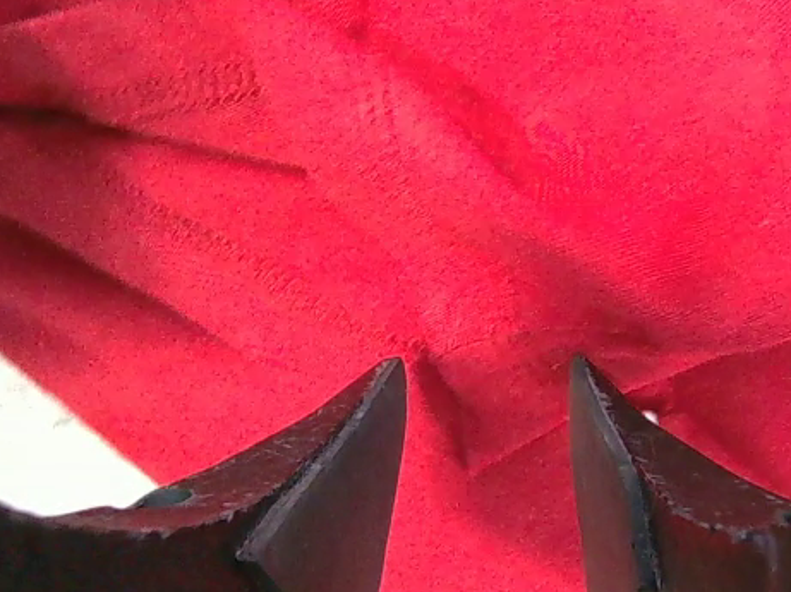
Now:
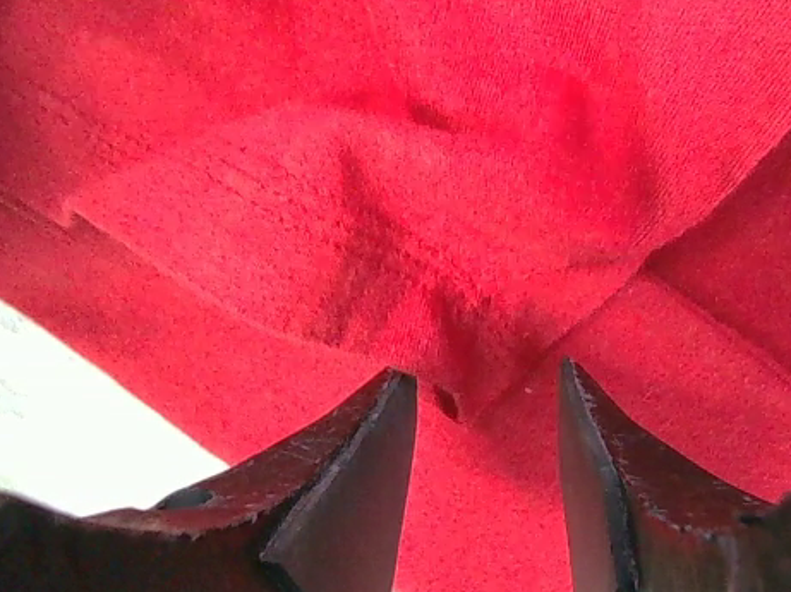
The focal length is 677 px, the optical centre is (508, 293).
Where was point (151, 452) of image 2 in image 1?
out of view
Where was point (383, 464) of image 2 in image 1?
on the gripper
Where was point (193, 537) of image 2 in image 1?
on the gripper
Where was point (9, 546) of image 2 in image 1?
on the gripper
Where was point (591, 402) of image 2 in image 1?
on the gripper
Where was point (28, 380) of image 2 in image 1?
hidden
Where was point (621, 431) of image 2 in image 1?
on the gripper
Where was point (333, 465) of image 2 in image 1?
on the gripper
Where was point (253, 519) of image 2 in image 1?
on the gripper
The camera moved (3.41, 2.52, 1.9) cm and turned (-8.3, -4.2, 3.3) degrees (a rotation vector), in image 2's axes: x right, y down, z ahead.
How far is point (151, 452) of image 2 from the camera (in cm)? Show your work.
In image 1: out of view, so can't triangulate
Estimated depth ≈ 19.5 cm
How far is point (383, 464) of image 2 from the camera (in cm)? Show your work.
In image 1: it moves with the camera, so can't triangulate
Estimated depth ≈ 11.1 cm
